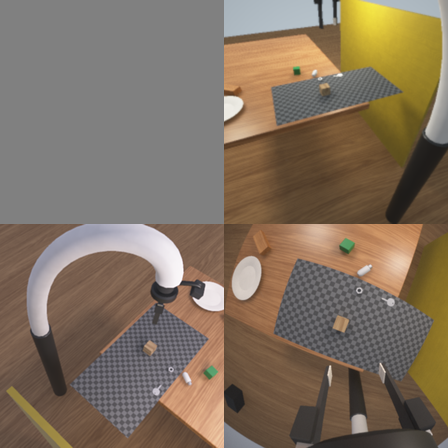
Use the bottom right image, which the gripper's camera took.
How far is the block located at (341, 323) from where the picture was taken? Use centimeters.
38.7 cm
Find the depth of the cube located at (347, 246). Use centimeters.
32.3 cm
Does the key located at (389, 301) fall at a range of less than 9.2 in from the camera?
nope
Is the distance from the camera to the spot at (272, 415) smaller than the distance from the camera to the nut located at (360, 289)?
nope
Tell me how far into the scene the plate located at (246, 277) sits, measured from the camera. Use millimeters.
401 mm
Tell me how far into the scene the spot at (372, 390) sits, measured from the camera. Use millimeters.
1336 mm
